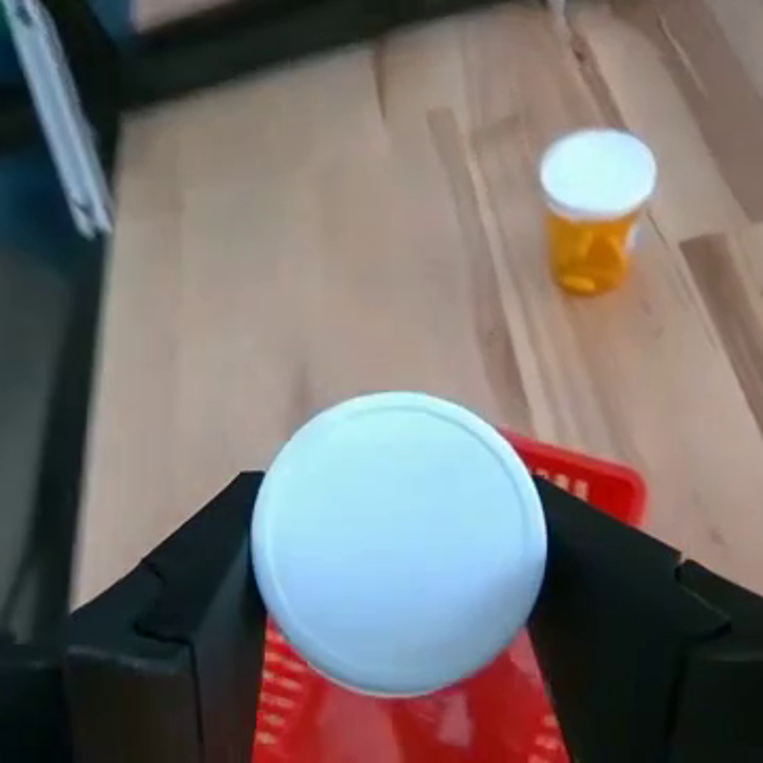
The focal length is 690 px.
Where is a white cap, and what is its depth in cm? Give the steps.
Pixel: (397, 533)
Edge pixels: (340, 406), (457, 679)
Size in the image = √((457 − 340)² + (679 − 406)²) = 297 px
True size ≈ 3.5 cm
Distance from the camera = focal length × true size ÷ size in the image = 690 × 3.5 ÷ 297 = 8.1 cm
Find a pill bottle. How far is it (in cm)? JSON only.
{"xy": [600, 170], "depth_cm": 28.3}
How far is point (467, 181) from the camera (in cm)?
38.4
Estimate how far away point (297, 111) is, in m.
0.450
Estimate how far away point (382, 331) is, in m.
0.352
